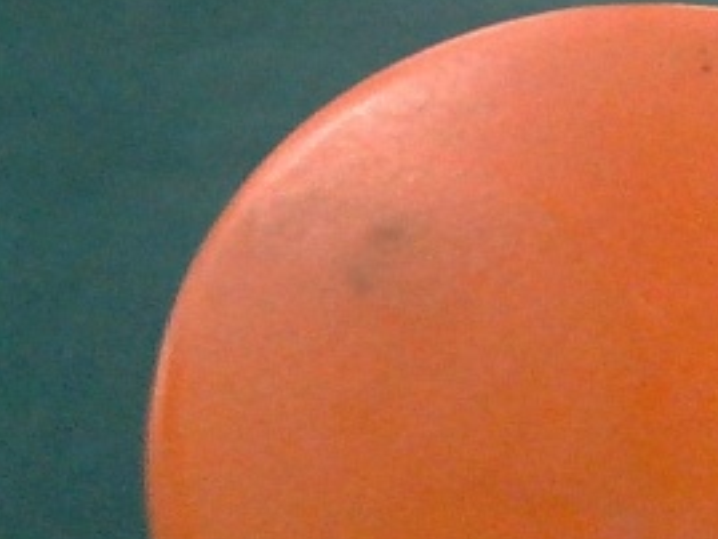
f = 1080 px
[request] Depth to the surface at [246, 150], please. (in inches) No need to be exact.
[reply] Around 27in.
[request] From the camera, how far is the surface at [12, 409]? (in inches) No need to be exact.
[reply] The depth is 19in.
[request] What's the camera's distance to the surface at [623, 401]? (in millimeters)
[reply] That's 64mm.
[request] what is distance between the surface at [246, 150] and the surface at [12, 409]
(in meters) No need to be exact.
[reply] 0.27m
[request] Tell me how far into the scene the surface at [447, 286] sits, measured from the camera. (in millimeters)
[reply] Estimated at 70mm.
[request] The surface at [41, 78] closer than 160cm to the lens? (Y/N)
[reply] Y
